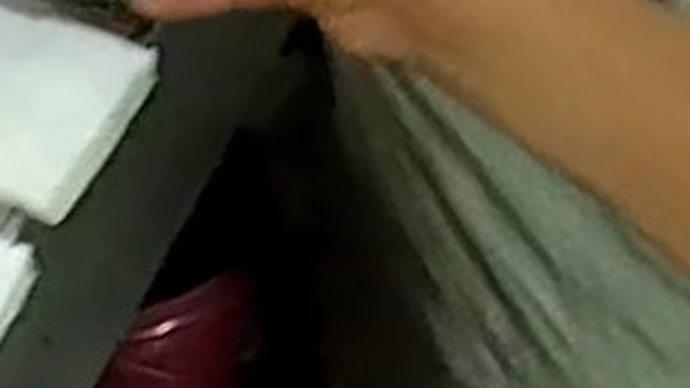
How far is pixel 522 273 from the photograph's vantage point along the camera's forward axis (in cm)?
80.2

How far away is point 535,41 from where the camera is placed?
1.347 feet

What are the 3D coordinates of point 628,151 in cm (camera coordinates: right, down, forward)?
(8.7, -1.3, 41.3)

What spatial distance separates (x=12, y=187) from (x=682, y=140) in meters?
0.215

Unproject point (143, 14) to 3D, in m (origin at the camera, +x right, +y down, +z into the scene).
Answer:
(-0.077, -0.068, 0.501)

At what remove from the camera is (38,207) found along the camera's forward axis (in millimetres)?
437

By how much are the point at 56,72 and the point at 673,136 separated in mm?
209

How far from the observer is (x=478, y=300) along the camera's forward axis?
0.822 metres

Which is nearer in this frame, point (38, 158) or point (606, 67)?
point (606, 67)

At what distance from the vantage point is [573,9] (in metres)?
0.402

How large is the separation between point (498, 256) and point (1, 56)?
1.288 ft

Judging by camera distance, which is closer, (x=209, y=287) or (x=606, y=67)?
(x=606, y=67)

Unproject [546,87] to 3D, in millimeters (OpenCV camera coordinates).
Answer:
(62, -33, 416)

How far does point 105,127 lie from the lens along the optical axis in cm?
45.0

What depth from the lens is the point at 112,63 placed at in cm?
46.1

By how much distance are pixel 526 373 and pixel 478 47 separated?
48.2cm

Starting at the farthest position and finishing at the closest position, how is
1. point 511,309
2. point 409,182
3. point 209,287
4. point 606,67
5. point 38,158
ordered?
point 209,287
point 511,309
point 409,182
point 38,158
point 606,67

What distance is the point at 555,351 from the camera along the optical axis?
0.858m

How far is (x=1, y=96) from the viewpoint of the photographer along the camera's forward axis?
45.9cm

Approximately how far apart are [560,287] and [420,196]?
0.124 metres

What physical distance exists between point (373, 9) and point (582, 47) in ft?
0.245

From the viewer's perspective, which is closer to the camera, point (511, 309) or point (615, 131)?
point (615, 131)

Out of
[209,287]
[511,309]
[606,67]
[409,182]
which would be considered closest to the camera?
[606,67]
